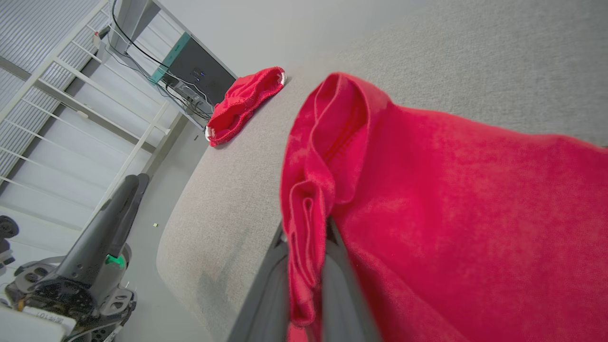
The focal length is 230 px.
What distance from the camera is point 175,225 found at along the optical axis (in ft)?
1.521

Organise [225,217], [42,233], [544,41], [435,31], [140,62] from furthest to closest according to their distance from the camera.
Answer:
1. [42,233]
2. [140,62]
3. [225,217]
4. [435,31]
5. [544,41]

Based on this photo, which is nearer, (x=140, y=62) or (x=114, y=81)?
(x=140, y=62)

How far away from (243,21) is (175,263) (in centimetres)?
75.5

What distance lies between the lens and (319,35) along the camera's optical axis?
2.319 feet

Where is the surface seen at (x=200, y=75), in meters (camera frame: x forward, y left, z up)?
(1.547, 0.686, 0.756)

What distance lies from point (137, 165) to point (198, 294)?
241.5 centimetres

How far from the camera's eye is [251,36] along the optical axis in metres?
0.792

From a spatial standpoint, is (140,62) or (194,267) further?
(140,62)

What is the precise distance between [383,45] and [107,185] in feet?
8.545

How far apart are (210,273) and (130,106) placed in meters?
2.458

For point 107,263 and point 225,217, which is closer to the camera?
point 107,263

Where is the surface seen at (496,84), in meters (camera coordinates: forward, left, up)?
(0.172, -0.146, 0.079)

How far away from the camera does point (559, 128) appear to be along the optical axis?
13.3 cm

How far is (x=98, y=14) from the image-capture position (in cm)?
180.5

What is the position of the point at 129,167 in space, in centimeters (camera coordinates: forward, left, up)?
(216.1, 162.8, 19.8)

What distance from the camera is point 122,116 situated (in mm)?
2072

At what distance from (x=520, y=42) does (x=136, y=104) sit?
2673 millimetres

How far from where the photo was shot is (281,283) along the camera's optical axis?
0.214ft

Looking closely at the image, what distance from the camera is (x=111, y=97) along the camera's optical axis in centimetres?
198.1

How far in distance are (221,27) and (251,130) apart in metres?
0.615

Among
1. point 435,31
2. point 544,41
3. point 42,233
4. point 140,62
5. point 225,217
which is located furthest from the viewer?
point 42,233

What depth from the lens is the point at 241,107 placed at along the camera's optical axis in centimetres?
43.6
